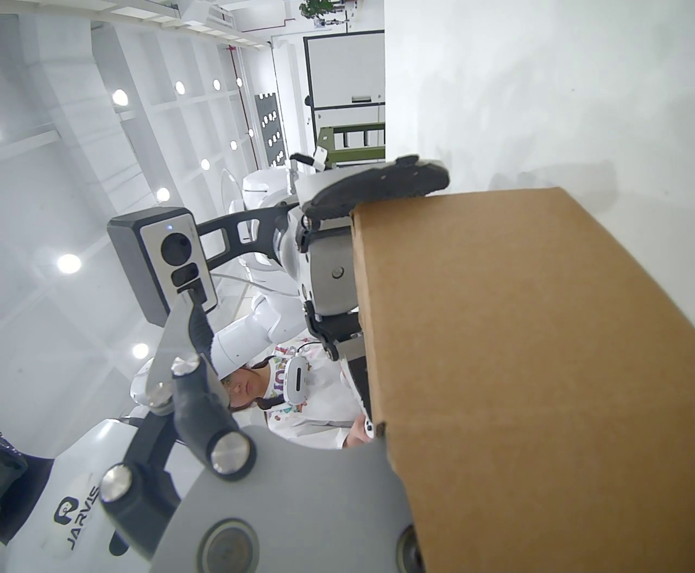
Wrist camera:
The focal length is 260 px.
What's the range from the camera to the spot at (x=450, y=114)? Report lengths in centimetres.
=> 18.2 cm
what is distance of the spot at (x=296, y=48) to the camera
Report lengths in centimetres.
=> 518.1 cm
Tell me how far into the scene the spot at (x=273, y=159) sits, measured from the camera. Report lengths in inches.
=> 265.5 in
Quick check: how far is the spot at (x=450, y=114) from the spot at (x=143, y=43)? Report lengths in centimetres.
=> 618.8 cm
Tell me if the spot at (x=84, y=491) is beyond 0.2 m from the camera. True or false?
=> true
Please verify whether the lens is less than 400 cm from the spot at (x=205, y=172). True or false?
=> false
